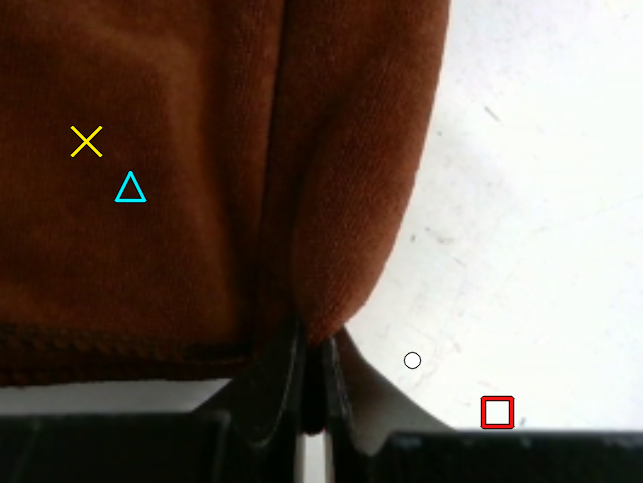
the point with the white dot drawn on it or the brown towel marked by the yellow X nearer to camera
the brown towel marked by the yellow X
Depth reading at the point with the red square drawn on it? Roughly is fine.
9 inches
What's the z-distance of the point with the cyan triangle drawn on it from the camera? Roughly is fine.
6 inches
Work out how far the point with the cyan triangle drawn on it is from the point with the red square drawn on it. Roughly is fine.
7 inches
